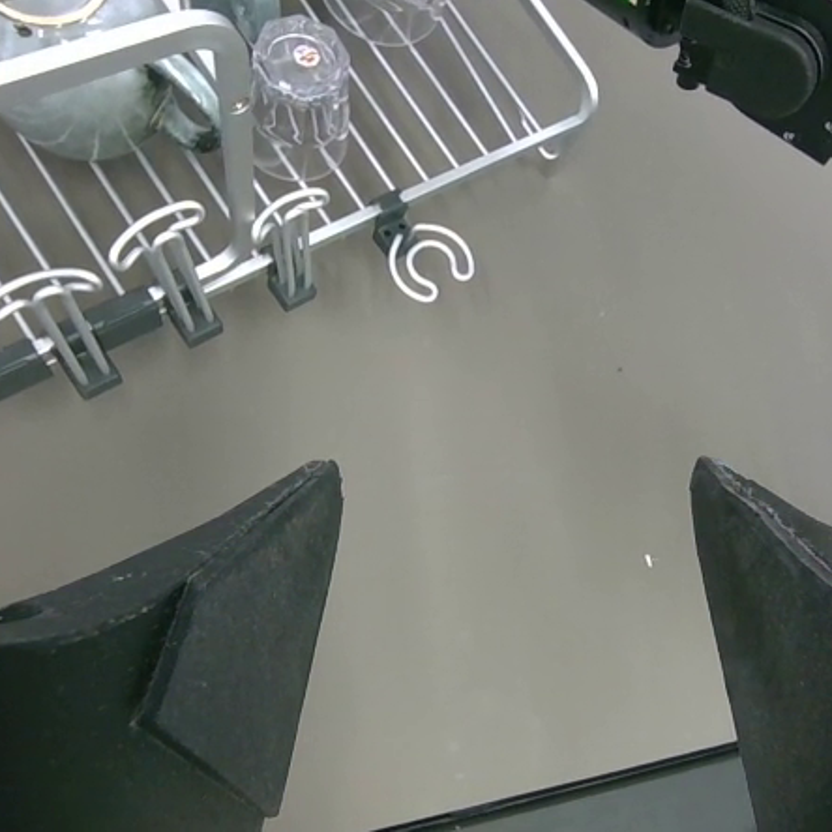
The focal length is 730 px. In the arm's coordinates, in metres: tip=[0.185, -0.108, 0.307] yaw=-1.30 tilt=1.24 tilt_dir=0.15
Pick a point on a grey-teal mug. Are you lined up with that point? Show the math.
Grey-teal mug: pixel (94, 120)
Spot straight below the gripper: (344, 585)
Gap right in the image ≈ -0.149 m
Gap up in the image ≈ 0.206 m
Image right, in the arm's axes = (cos(yaw), sin(yaw)) = (cos(-1.30), sin(-1.30)) = (0.267, -0.964)
Image up, in the arm's axes = (-sin(yaw), cos(yaw)) = (0.964, 0.267)
Move = gap right * image right + gap up * image up = -0.149 * (0.267, -0.964) + 0.206 * (0.964, 0.267) = (0.159, 0.199) m
New position = tip + move = (0.185, -0.108) + (0.159, 0.199) = (0.344, 0.091) m
Length of the move = sqrt(0.159^2 + 0.199^2) = 0.255 m
Lined up (within 0.02 m)? 0.255 >= 0.02, so no
